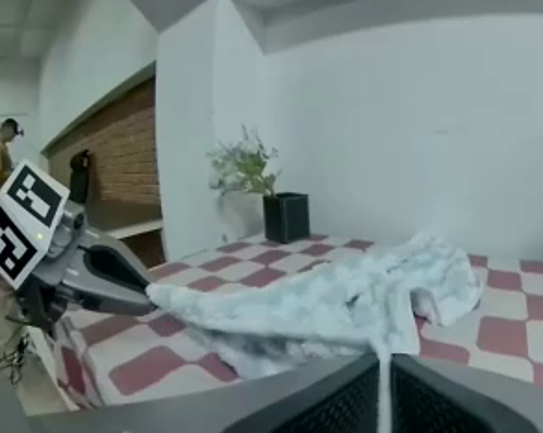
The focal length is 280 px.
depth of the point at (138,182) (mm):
1850
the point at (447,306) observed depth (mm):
318
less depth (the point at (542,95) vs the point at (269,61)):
point at (542,95)
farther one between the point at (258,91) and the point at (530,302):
point at (258,91)
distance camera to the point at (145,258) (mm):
1958
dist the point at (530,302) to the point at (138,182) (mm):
2023
